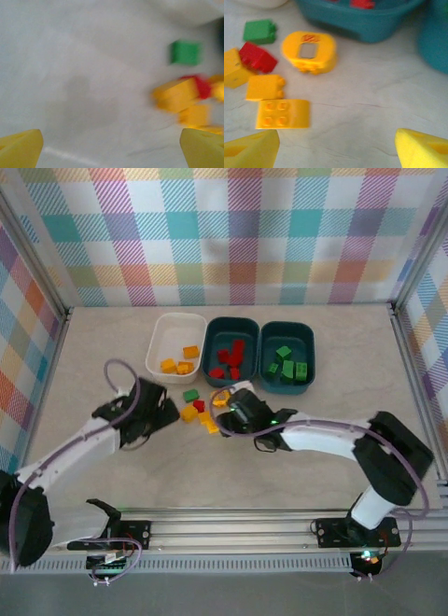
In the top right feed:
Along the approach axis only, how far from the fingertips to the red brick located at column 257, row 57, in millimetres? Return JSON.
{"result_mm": 88}

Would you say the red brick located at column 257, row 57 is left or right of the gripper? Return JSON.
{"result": "left"}

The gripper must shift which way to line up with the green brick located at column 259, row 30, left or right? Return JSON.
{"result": "left"}

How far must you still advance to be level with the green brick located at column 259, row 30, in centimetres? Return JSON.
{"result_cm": 13.5}

